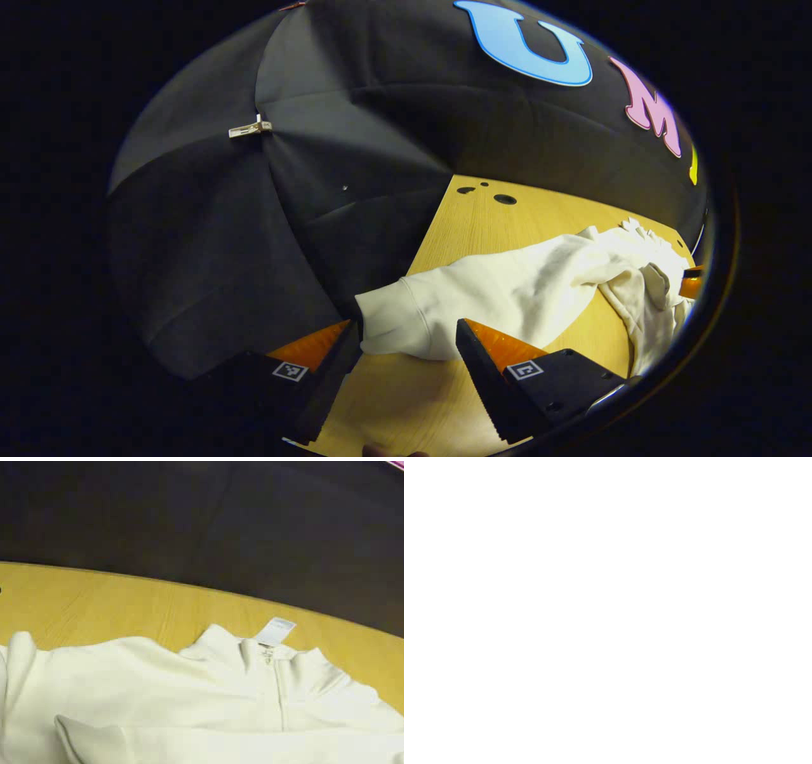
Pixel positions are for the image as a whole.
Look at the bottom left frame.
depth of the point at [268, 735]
29.5 centimeters
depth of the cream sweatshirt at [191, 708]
30.5 centimeters
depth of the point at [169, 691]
32.1 centimeters
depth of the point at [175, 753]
24.9 centimeters
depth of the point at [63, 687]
29.0 centimeters
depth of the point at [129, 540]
52.0 centimeters
